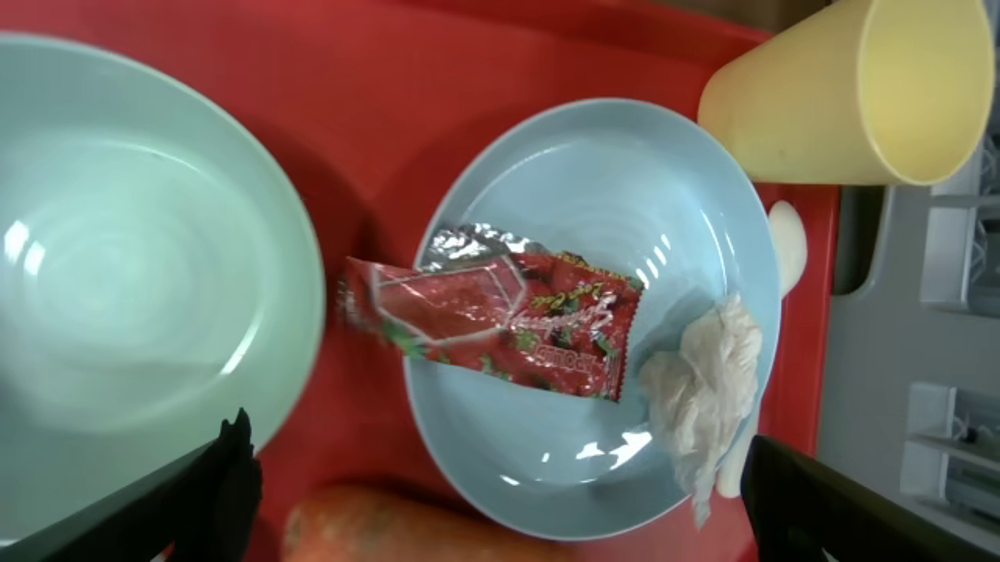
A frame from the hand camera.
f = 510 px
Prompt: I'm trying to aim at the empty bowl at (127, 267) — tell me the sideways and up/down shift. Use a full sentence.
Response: For a straight-on approach to the empty bowl at (127, 267), shift the end effector 0.121 m left and 0.005 m up.

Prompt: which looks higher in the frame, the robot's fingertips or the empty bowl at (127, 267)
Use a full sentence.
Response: The empty bowl at (127, 267) is higher in the frame.

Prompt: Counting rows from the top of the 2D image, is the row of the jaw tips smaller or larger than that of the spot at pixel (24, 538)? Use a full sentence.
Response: The row number is smaller for the jaw tips.

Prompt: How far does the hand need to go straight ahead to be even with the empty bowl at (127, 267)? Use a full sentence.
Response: Along where the gripper points, the separation between its tips and the empty bowl at (127, 267) is 0.078 m.

